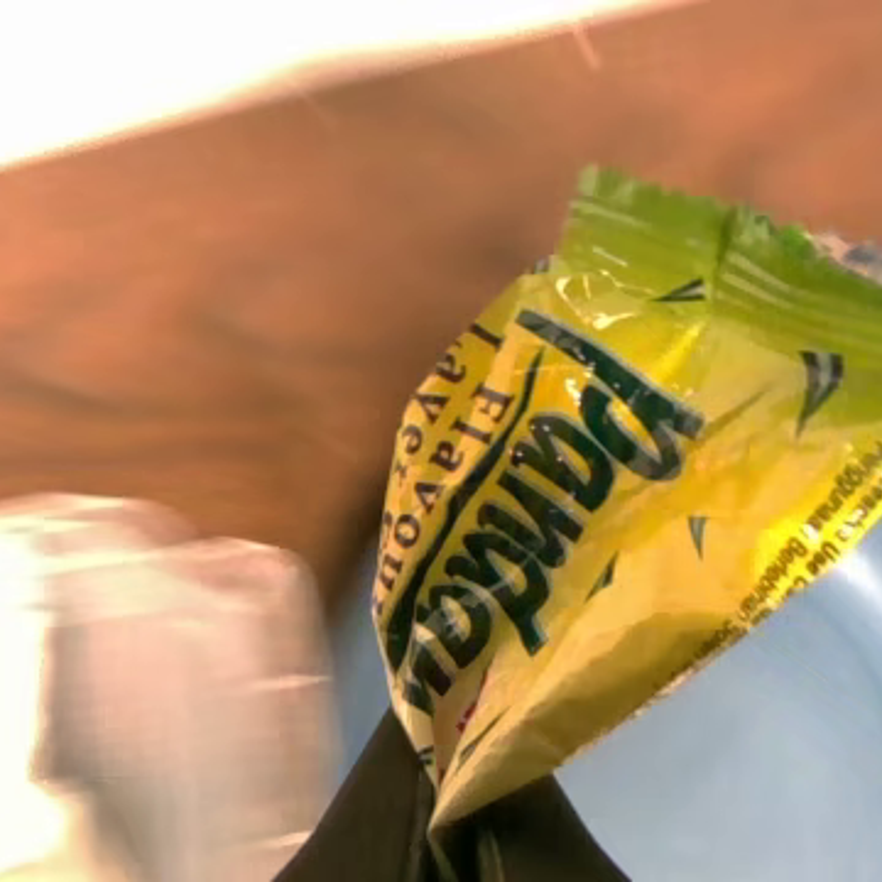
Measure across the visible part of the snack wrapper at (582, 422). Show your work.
Real span ≈ 4.1 cm
Opposite edges: (477, 321), (774, 606)
Span in the image = √((774 - 477)² + (606 - 321)²) = 412 px
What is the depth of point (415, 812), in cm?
6.5
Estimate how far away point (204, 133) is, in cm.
32.4
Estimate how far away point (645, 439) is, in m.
0.07
